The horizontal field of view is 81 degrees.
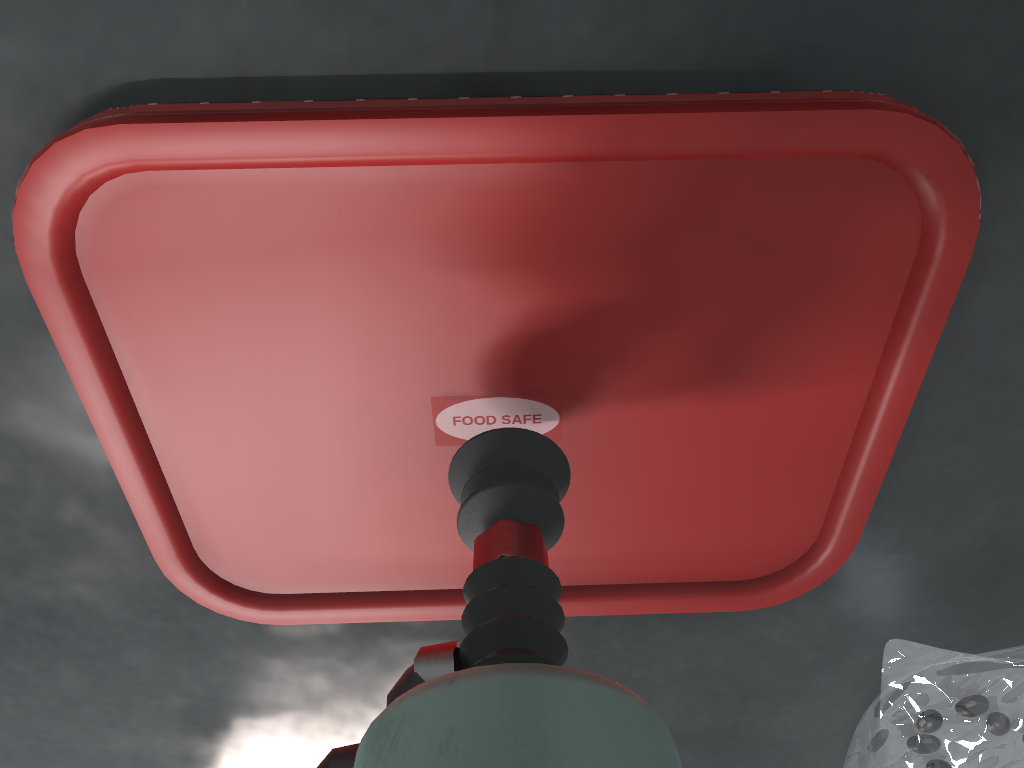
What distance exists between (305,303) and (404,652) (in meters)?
0.124

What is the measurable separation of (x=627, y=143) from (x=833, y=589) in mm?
151

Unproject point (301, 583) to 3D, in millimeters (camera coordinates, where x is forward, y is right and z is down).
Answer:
(168, -59, 55)

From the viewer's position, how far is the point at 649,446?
146 mm

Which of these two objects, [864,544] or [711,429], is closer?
[711,429]

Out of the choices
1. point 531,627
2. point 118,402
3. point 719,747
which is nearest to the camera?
point 531,627

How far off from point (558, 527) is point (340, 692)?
0.138m

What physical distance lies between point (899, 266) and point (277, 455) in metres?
0.143

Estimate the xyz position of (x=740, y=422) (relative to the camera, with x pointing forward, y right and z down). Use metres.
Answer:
(0.143, 0.054, 0.009)

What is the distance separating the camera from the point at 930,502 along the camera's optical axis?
0.165 metres

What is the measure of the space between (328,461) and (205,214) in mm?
61

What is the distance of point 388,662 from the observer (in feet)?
0.645

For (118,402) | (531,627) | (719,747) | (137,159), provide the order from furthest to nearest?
1. (719,747)
2. (118,402)
3. (137,159)
4. (531,627)

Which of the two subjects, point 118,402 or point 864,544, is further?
point 864,544

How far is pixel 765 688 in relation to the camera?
209mm

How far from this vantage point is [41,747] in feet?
0.714

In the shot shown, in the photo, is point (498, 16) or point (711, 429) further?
point (711, 429)

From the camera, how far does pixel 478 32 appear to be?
0.344ft

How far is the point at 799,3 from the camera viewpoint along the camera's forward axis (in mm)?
104

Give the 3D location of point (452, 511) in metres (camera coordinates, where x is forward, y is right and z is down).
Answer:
(0.155, -0.015, 0.033)

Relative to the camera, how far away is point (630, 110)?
0.339ft

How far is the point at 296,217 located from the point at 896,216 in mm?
116

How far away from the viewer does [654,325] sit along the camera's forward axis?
5.08 inches
